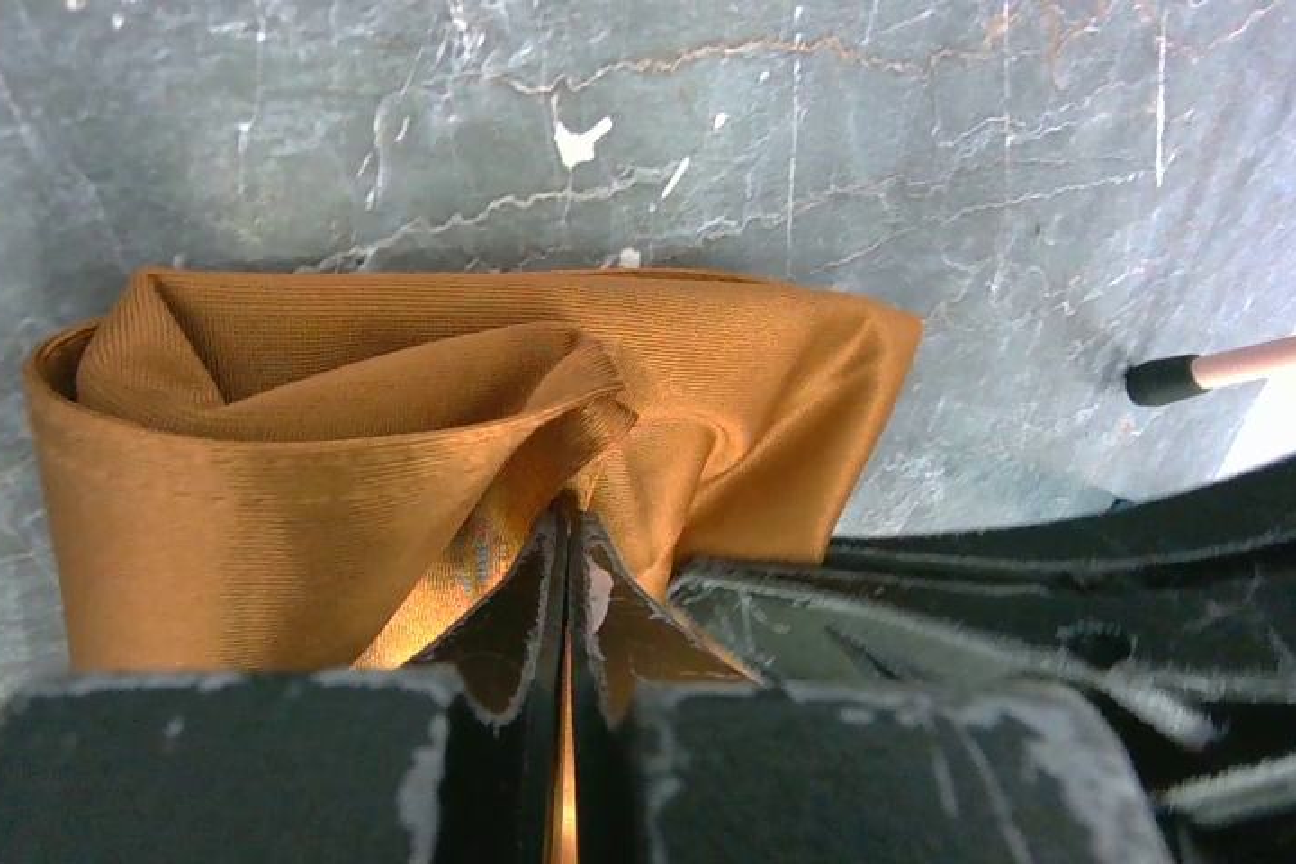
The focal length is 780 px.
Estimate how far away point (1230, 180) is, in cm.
31.4
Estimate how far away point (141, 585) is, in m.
0.095
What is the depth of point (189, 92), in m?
0.090
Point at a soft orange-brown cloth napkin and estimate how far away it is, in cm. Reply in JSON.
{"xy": [287, 567], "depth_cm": 9.7}
